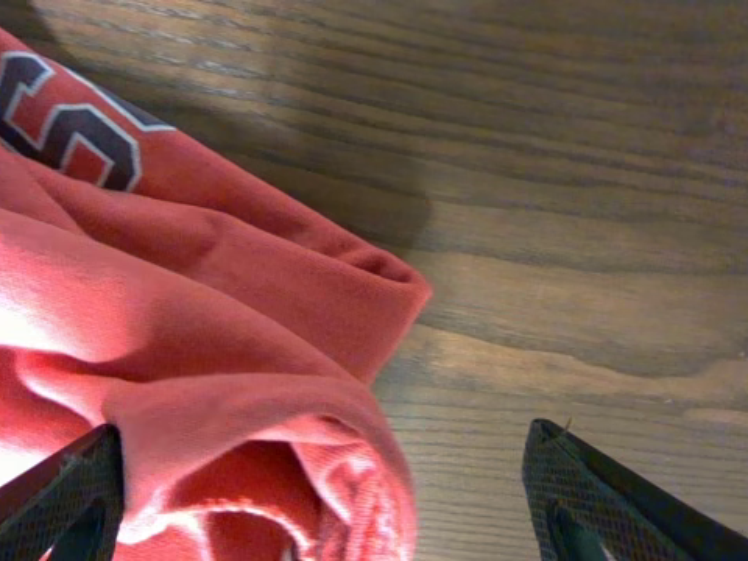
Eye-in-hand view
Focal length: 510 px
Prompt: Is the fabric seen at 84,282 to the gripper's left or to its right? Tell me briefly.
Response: My answer: left.

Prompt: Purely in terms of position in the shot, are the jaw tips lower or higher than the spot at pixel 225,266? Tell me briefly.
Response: The jaw tips are lower in the shot.

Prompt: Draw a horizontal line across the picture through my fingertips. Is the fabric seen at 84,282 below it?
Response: No.

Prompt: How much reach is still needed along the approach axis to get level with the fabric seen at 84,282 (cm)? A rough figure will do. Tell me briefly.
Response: Close to 3 centimeters.

